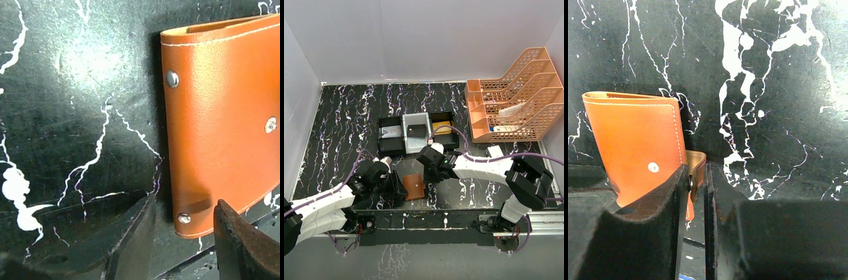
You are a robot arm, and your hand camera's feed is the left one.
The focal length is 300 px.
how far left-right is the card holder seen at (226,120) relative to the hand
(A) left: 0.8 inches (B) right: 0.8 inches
B
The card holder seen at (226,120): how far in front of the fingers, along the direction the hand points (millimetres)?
18 millimetres
